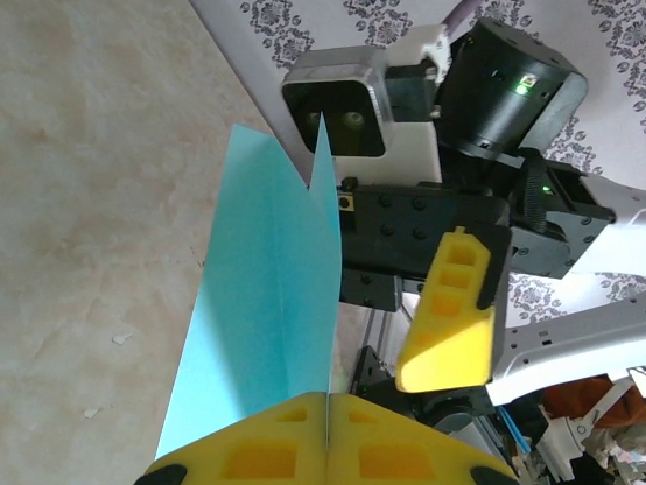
| farther object (the surface at <21, 13> | the surface at <643, 50>) | The surface at <643, 50> |
| depth to the surface at <581, 402> | 121.1 cm |
| measured depth of the surface at <76, 452> | 24.4 cm |
| foreground pick, the surface at <128, 13> vs the surface at <535, 405> | The surface at <128, 13> |
| distance from camera to the surface at <79, 224> | 31.4 cm |
| the surface at <21, 13> to the surface at <535, 405> dist | 110.6 cm |
| point-to-point distance the surface at <79, 224>–the surface at <643, 50> | 70.3 cm |
